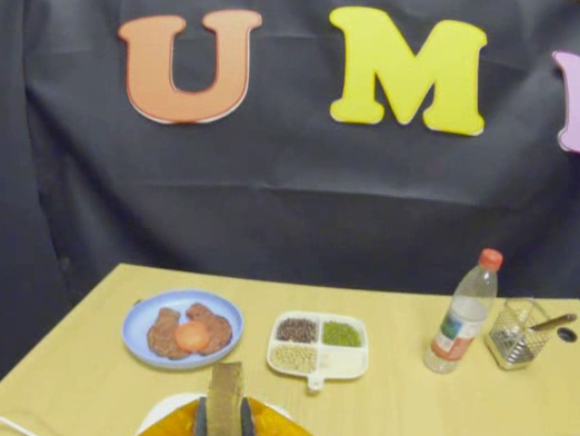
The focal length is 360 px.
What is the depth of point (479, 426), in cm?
35.2
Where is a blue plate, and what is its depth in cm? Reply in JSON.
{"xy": [178, 299], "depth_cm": 65.1}
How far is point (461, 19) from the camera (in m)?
0.52
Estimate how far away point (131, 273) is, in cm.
79.4
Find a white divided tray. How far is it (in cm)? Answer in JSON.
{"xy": [331, 360], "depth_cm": 50.7}
